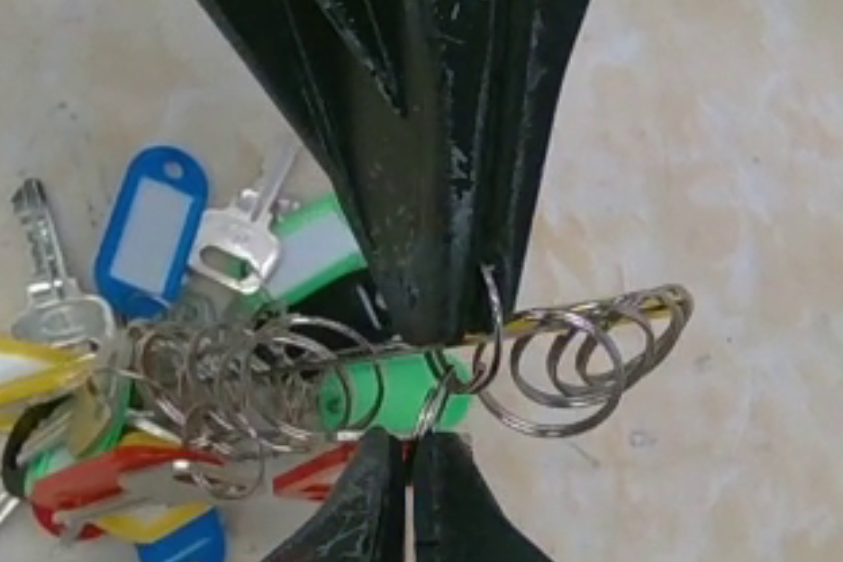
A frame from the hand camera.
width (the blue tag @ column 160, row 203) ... 0.9 in
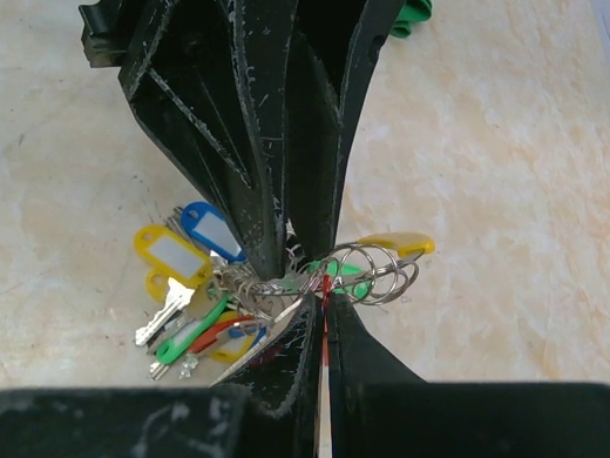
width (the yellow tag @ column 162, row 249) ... 0.9 in
